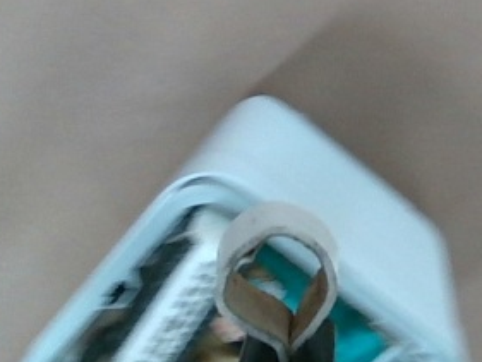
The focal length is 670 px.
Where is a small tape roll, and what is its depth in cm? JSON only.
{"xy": [249, 306], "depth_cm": 15.2}
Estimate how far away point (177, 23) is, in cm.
34.9
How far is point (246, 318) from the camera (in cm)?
14.7
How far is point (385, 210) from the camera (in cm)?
33.7
